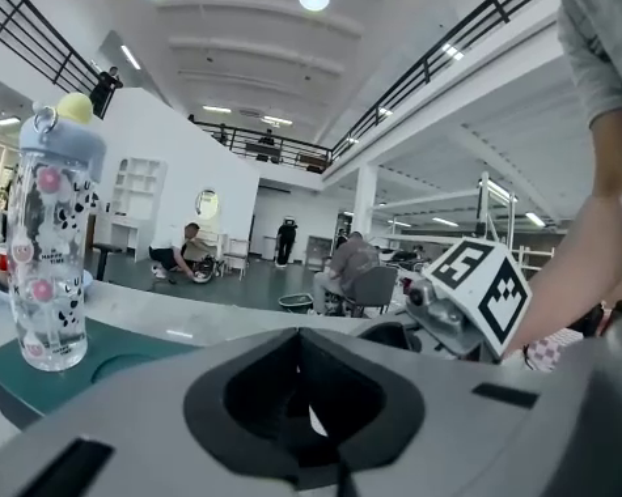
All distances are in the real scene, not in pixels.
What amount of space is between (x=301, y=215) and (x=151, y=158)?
396.4 cm

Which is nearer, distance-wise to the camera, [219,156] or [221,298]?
[221,298]

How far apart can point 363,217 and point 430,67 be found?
8.117 ft

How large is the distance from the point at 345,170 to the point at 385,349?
4.349 metres

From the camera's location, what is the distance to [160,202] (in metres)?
3.078

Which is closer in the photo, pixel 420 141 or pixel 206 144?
pixel 420 141

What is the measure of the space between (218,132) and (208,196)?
265.0 centimetres

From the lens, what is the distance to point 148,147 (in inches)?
110.43

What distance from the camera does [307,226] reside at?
5.667 m

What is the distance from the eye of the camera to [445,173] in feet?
10.502

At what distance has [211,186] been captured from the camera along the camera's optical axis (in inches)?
132.69

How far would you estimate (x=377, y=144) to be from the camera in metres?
2.820

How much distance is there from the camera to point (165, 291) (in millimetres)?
2089

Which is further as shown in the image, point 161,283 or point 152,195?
point 152,195

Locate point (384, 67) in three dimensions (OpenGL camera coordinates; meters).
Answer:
(1.563, 3.622, -2.961)

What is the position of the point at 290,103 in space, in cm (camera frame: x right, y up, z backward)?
(-61.6, 462.5, -534.2)

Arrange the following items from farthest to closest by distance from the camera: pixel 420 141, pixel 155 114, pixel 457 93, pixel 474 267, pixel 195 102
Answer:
pixel 195 102
pixel 155 114
pixel 420 141
pixel 457 93
pixel 474 267

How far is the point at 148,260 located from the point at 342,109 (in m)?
5.762

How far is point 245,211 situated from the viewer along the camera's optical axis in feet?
11.850

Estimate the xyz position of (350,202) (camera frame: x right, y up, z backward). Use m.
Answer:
(1.166, 1.358, -5.661)

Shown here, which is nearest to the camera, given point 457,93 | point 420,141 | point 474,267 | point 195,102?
point 474,267

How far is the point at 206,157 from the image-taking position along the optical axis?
3.257m

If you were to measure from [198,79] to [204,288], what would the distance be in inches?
252.36
